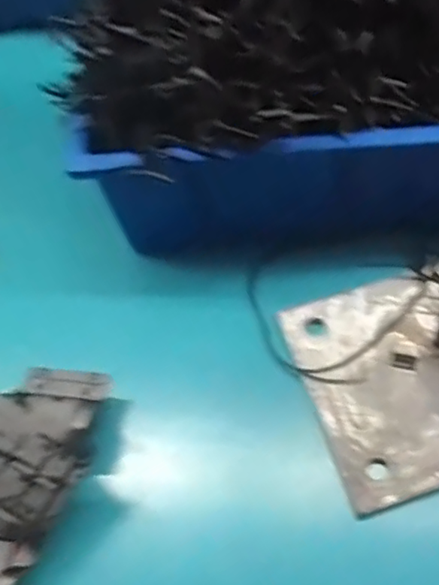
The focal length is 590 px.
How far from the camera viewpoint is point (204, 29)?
47.0 cm

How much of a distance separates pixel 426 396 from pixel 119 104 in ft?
1.054

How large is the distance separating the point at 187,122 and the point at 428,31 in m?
0.225

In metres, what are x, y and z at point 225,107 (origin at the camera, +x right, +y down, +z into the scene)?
(0.009, -0.128, 0.456)

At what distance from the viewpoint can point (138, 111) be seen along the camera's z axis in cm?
48.3

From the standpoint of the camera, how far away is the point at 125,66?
1.573 feet

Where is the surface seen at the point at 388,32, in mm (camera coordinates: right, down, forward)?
(142, -207, 504)

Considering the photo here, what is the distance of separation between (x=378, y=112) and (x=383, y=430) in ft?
0.870

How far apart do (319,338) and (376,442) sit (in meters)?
0.105

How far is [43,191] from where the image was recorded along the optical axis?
2.181 feet

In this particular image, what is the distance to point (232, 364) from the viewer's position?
560 mm

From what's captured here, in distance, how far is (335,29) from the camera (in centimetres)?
47.7

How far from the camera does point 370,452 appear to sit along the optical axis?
1.360 ft

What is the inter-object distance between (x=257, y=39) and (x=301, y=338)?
0.736 ft

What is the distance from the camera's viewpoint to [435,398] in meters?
0.434

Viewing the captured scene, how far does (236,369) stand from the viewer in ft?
1.832

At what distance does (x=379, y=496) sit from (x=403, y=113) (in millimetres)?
312

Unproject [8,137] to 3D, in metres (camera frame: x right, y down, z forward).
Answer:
(-0.215, -0.155, 0.711)
